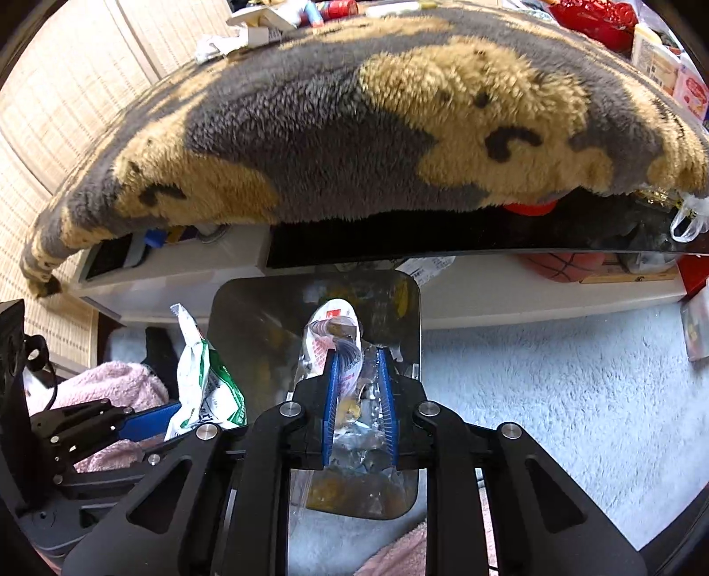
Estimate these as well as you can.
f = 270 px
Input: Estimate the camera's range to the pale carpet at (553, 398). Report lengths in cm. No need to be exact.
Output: Close to 33 centimetres.
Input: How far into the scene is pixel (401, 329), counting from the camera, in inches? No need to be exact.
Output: It's about 8 inches away.
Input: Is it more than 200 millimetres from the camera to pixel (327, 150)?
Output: No
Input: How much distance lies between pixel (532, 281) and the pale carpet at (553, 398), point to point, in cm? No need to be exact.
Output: It comes to 20 centimetres.
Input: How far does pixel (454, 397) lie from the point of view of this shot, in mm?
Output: That's 376 millimetres.
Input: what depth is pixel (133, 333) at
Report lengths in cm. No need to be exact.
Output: Close to 55 centimetres.
